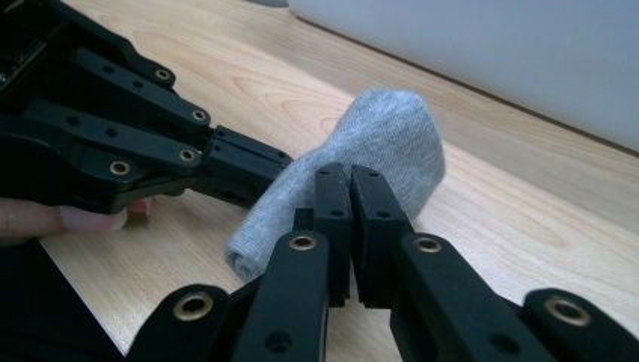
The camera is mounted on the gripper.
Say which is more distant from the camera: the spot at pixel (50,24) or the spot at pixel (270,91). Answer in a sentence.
Between the spot at pixel (50,24) and the spot at pixel (270,91), the object deeper in the scene is the spot at pixel (270,91).

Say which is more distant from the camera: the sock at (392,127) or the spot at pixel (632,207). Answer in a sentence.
Between the sock at (392,127) and the spot at pixel (632,207), the object deeper in the scene is the spot at pixel (632,207).

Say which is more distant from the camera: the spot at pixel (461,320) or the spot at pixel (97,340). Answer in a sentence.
Between the spot at pixel (461,320) and the spot at pixel (97,340), the object deeper in the scene is the spot at pixel (97,340).

